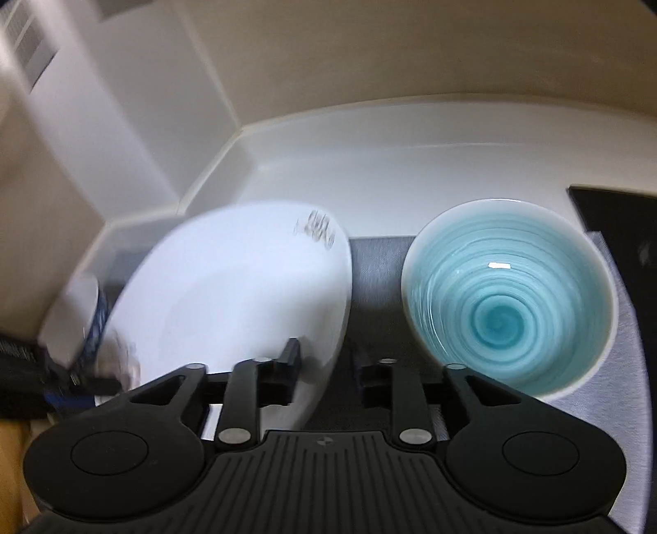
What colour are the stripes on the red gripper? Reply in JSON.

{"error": "the gripper is black, not red"}

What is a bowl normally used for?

Holding food such as soup or cereal.

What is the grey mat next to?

The grey mat is next to a white raised ledge along the wall.

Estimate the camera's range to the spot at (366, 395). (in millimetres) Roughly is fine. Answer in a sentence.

It's about 90 millimetres away.

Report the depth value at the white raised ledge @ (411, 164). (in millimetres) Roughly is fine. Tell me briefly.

277 millimetres from the camera.

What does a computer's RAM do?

RAM temporarily holds the data and programs a computer is currently using.

